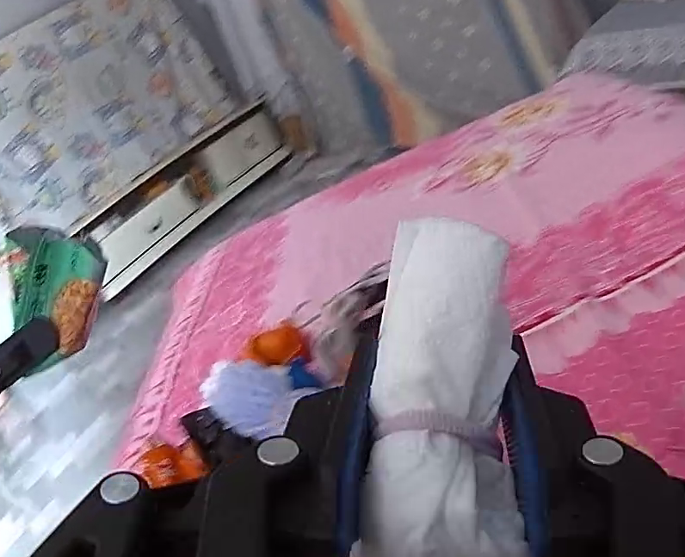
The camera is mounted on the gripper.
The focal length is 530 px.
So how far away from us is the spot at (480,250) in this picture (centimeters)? 10
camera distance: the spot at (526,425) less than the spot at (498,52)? yes
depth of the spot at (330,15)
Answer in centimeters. 241
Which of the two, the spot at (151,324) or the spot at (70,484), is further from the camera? spot at (151,324)
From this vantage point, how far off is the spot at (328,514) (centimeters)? 7
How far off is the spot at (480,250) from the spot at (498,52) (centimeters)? 214
